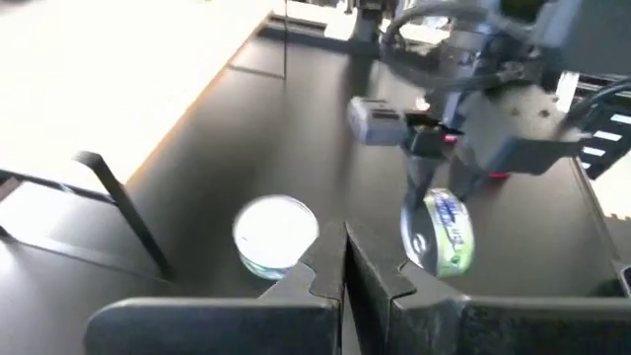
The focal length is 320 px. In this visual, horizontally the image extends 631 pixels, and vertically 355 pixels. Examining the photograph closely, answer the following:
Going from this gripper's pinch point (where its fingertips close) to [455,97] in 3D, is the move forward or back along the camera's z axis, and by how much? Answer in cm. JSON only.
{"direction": "forward", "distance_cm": 11.0}

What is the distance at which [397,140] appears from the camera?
0.747ft

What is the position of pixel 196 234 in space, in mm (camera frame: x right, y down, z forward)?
(-135, 60, 355)

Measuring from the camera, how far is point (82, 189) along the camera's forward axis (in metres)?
0.206

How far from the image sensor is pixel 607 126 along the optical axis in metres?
0.623

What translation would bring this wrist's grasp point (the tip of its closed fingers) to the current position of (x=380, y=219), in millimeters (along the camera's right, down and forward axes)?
(66, 28, 278)

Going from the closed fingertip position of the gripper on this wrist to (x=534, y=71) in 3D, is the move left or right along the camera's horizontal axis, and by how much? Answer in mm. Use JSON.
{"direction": "right", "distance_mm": 121}

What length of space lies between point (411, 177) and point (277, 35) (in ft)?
1.738

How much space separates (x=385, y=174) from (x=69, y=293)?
376 mm

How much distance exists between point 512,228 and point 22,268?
54.4 cm

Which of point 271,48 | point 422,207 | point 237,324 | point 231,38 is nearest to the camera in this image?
point 237,324

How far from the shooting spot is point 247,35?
0.374m

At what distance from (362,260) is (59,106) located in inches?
11.69

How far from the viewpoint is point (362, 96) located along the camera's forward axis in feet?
1.815

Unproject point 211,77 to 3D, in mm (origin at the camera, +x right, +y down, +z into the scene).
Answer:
(-104, -101, 313)

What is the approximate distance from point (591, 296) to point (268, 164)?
1.321ft

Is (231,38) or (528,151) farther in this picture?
(231,38)

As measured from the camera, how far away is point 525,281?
1.147 ft

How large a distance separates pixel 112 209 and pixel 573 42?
0.437 m

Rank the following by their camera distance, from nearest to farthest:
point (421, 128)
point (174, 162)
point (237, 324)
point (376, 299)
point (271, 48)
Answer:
point (237, 324) < point (376, 299) < point (421, 128) < point (174, 162) < point (271, 48)

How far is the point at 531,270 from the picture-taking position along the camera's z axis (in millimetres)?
359

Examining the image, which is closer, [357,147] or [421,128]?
[421,128]

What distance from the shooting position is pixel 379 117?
0.705 ft

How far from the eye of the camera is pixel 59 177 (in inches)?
8.20

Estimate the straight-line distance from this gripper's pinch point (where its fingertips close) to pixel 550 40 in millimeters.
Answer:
167

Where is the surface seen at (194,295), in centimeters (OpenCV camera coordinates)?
(-12.1, 11.3, 31.3)

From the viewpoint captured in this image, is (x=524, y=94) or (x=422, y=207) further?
(x=422, y=207)
